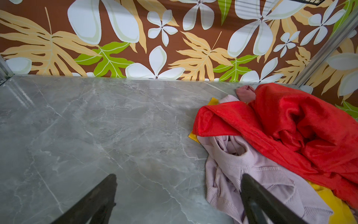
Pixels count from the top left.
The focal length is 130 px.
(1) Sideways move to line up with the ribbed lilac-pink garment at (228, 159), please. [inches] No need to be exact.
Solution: 3 inches to the right
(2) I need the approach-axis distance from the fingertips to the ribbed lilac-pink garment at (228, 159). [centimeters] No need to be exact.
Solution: about 9 centimeters
